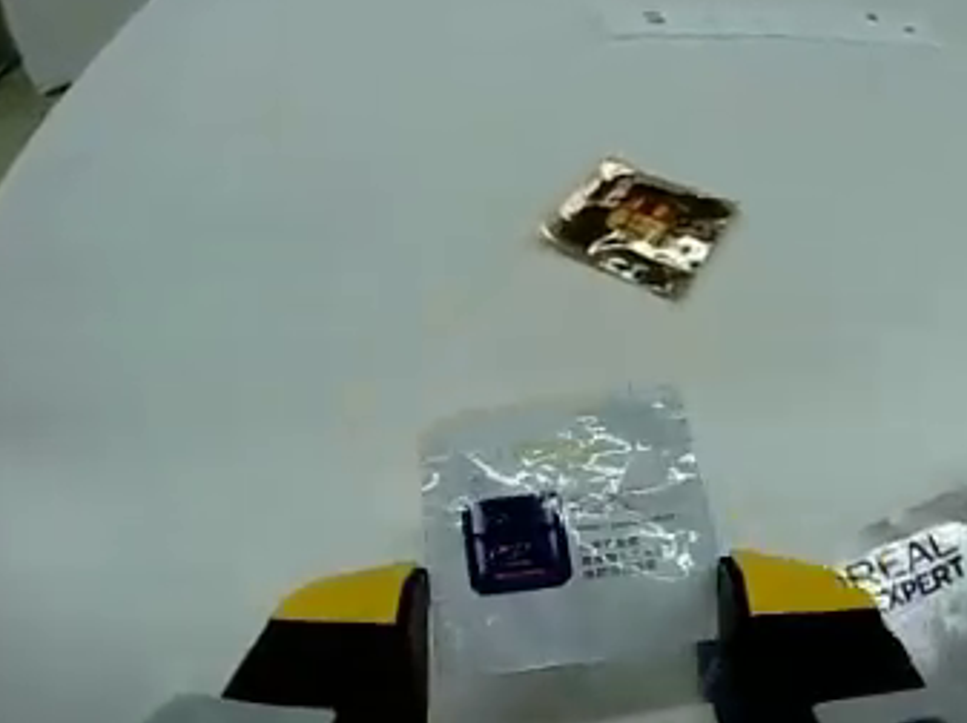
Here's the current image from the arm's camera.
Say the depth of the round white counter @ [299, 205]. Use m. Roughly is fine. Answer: It's roughly 0.26 metres from the lens.
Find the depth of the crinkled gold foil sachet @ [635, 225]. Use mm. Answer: I'd estimate 252 millimetres.
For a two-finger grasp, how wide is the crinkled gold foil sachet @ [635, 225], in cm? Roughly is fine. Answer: I'd estimate 7 centimetres.
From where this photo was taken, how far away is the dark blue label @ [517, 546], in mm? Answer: The depth is 116 millimetres.
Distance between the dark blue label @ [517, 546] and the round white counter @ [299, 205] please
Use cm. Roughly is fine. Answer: The distance is about 21 centimetres.
